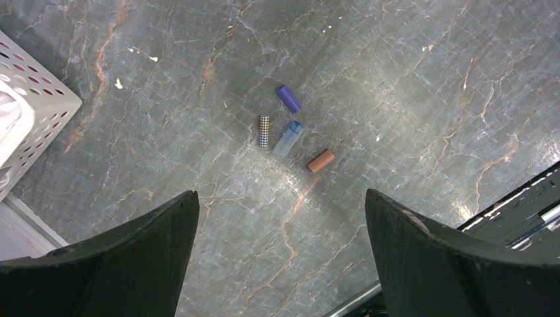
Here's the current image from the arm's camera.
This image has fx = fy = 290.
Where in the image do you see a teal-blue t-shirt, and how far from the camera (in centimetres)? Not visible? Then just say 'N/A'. N/A
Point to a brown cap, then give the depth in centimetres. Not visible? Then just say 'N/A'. [321, 160], 32.2 centimetres
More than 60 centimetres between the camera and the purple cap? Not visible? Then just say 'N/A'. No.
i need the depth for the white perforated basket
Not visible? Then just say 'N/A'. Maybe 23.7 centimetres.
